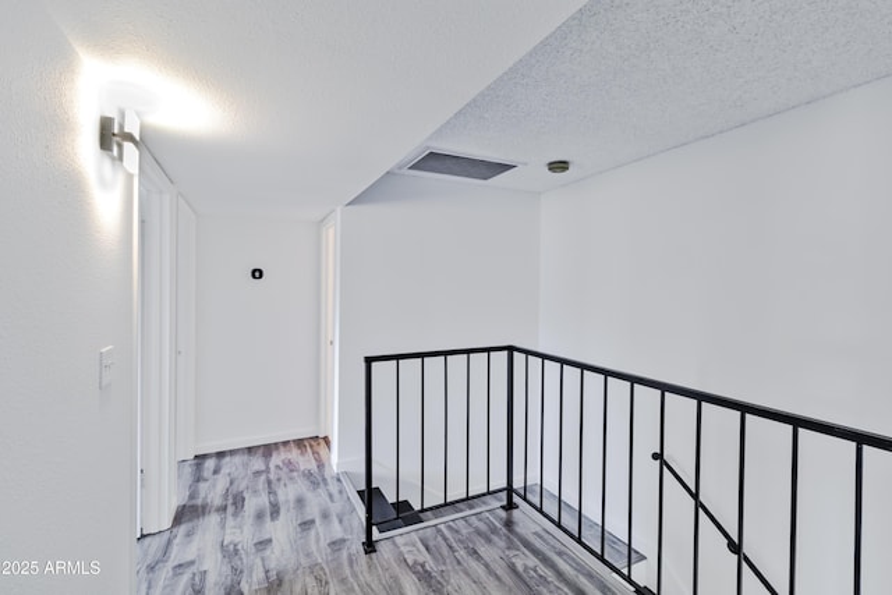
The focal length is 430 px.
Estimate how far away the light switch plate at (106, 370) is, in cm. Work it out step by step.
Opposite edges: (106, 346), (106, 387)
Real size ≈ 13.0 cm
Size in pixels = 387 - 346 = 41 px
Distance from the camera = focal length × real size / size in pixels = 430 × 13.0 / 41 = 136.3 cm
